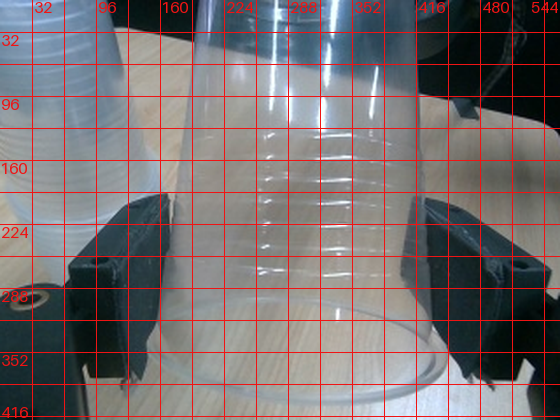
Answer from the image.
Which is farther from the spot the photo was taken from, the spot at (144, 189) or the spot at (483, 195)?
The spot at (483, 195).
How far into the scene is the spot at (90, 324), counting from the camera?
6.8 centimeters.
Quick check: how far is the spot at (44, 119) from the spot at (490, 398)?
25.7 centimeters.
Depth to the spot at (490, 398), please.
21.6 centimeters.
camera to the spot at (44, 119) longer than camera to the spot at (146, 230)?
Yes.
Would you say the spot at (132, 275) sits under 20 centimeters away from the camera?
Yes.
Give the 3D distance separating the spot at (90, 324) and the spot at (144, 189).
11.6 centimeters.
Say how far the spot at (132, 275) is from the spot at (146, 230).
1.3 centimeters.
